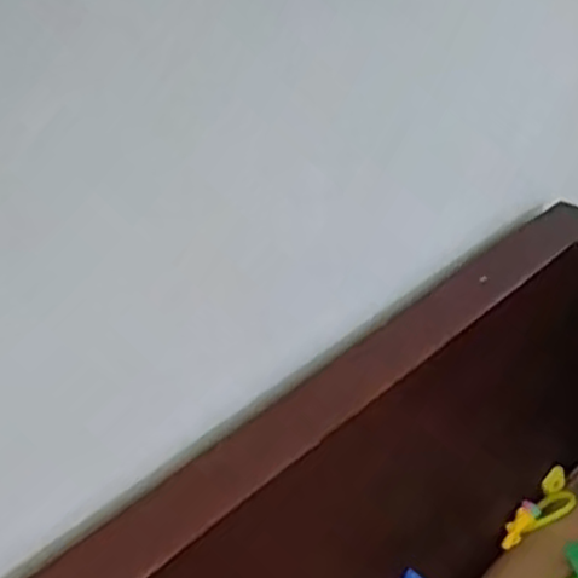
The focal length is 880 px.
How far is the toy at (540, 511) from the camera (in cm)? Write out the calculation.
Opposite edges: (565, 473), (501, 549)
Real span ≈ 9.7 cm
Span in pixels = √((565 - 501)² + (549 - 473)²) = 99 px
Depth = focal length · real span / span in pixels = 880 · 9.7 / 99 = 86.2 cm
